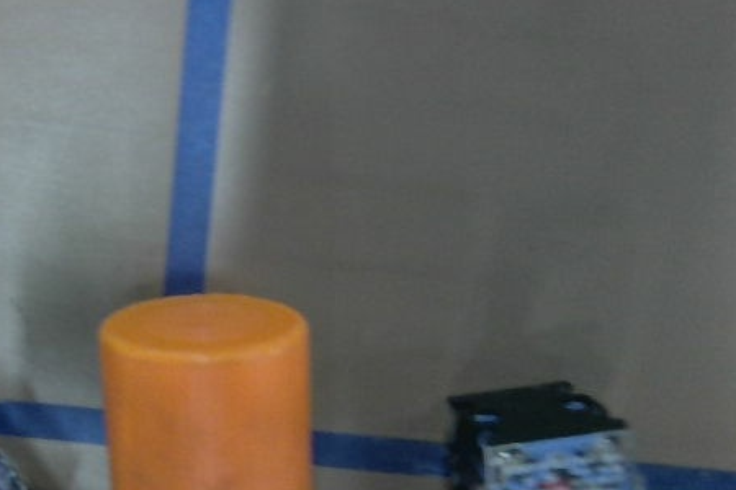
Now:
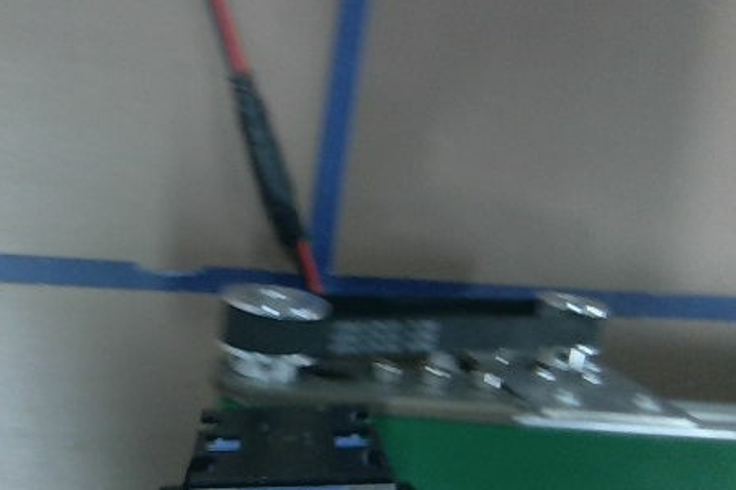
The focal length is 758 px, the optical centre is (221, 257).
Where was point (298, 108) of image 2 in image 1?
out of view
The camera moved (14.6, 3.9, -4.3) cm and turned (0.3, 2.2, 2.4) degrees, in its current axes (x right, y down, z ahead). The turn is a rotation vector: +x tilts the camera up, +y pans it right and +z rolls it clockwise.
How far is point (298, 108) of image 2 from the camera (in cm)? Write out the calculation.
Same point in image 1: out of view, so can't triangulate
Estimated depth ≈ 24.9 cm
